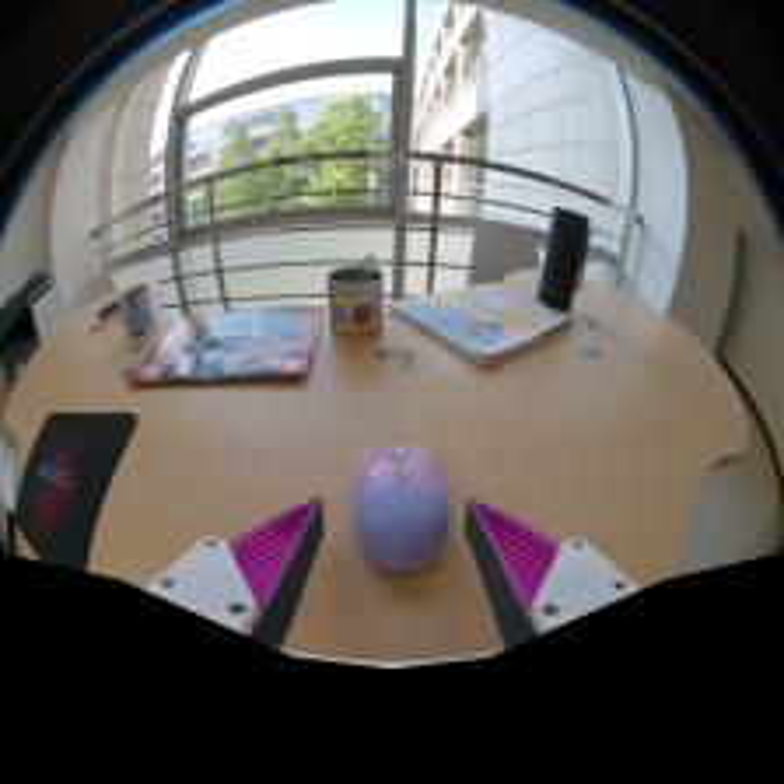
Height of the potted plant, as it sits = 8.4 centimeters.
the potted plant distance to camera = 35.7 centimeters.
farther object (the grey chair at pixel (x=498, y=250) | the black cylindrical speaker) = The grey chair.
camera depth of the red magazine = 37.9 centimeters.
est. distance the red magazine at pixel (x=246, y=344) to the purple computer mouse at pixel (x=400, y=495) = 31.3 centimeters.
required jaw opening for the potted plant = 6.5 centimeters.
